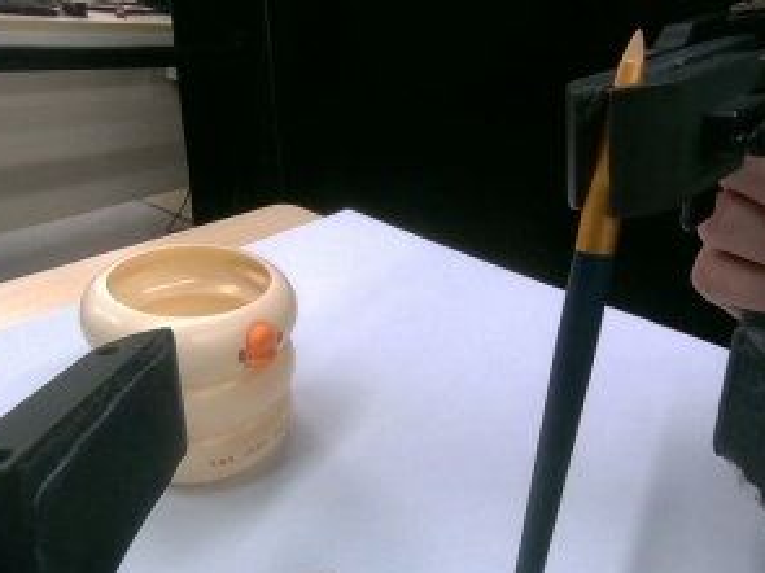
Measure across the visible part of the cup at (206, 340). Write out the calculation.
Real size ~ 12.2 cm
Endpoints: (150, 250), (274, 448)
Size in the image = sqrt((274 - 150)**2 + (448 - 250)**2) = 234 px
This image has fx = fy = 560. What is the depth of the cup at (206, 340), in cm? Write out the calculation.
Depth = focal length * real size / size in the image = 560 * 12.2 / 234 = 29.2 cm
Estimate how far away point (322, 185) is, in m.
1.455
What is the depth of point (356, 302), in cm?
47.4
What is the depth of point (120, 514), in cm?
7.2
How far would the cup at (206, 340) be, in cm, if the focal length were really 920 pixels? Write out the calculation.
Depth = focal length * real size / size in the image = 920 * 12.2 / 234 = 48.0 cm
